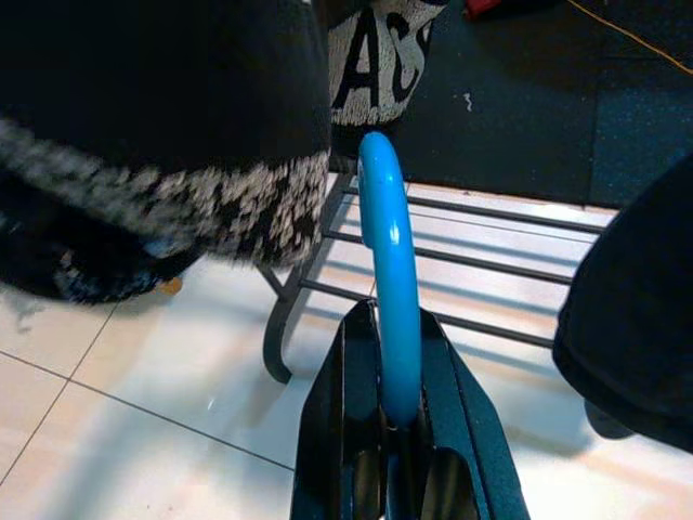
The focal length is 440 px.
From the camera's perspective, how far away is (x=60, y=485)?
0.748 m

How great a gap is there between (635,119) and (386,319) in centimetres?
97.4

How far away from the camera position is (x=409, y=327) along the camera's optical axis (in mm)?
69

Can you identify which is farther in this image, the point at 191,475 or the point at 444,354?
the point at 191,475

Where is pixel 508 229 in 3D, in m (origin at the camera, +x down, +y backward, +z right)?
(-0.045, -0.792, 0.297)

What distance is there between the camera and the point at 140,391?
2.631 feet

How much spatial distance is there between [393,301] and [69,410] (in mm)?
954

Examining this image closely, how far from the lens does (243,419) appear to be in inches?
28.64

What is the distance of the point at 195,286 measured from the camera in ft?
2.943

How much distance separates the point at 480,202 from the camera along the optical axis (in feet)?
2.748

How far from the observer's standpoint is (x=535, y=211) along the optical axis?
792 mm

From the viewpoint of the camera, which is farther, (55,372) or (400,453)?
(55,372)

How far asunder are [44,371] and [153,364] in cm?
24.0

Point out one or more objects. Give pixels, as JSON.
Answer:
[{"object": "blue hanger", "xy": [384, 281]}]

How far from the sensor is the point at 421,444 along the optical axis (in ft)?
0.224

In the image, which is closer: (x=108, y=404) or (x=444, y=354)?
(x=444, y=354)

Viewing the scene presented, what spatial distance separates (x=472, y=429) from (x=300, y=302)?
75.9 cm

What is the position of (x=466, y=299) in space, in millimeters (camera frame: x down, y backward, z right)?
(77, -738, 205)
